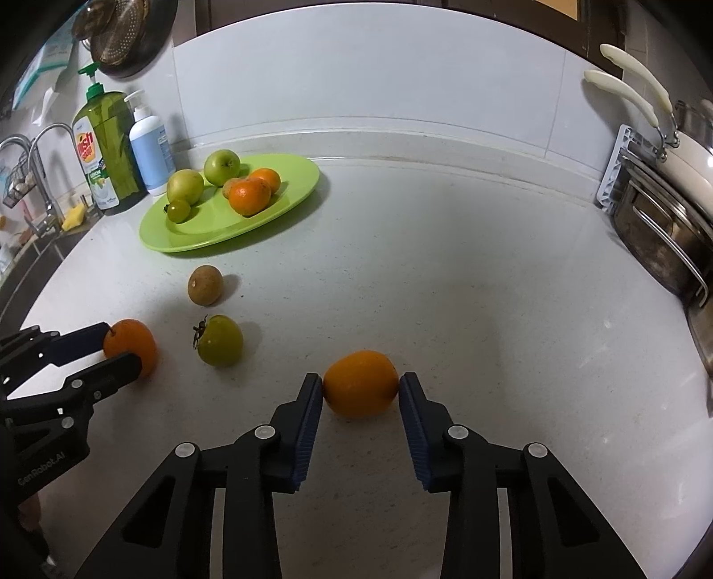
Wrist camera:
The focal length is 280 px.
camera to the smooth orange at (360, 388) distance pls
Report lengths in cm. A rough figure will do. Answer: Roughly 11 centimeters from the viewpoint.
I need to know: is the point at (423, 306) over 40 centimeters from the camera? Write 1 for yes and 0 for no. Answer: 0
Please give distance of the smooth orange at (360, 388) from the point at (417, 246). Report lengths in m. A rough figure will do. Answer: Around 0.14 meters.
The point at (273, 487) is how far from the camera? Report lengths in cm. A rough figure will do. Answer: I'd estimate 6 centimeters.
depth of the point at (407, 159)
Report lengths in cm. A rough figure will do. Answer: It's roughly 35 centimeters from the lens.
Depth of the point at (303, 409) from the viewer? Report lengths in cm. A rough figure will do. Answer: 9 centimeters from the camera.
